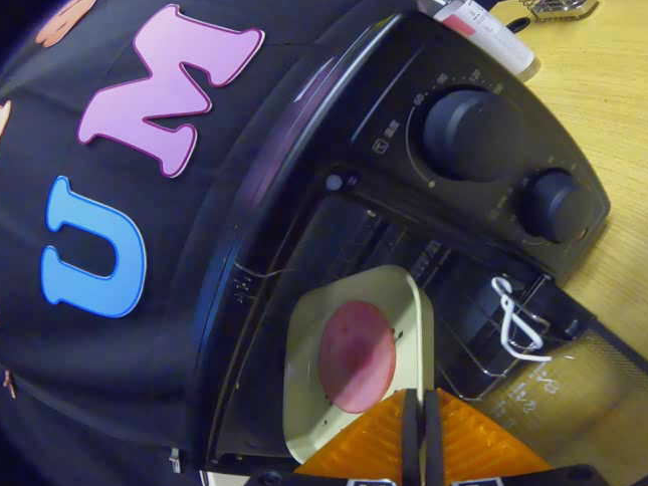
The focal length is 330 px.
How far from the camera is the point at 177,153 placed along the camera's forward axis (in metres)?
0.59

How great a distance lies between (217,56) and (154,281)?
1.764 feet

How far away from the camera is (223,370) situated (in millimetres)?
136

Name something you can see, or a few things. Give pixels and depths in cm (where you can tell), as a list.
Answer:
- black toaster oven (331,179): 10.5 cm
- clear bottle (477,23)
- cream square plate (310,370)

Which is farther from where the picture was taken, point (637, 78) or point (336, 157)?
point (637, 78)

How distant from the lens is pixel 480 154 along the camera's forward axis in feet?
0.32

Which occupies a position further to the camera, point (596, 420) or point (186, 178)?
point (186, 178)

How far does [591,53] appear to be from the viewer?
0.676ft

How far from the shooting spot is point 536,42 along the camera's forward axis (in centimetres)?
29.8

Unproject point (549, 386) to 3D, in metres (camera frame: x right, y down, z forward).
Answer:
(0.142, 0.110, 0.160)

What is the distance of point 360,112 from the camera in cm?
9.6

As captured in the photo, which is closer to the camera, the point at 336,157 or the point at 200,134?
the point at 336,157

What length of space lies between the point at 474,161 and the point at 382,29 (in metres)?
0.06

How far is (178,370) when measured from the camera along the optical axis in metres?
0.72

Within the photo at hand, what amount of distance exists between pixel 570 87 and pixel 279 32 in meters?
0.55

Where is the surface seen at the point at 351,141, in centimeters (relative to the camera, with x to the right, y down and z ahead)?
(0.7, -3.7, 10.0)

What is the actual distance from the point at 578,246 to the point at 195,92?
67.6cm

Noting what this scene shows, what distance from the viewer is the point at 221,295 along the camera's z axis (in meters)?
0.12
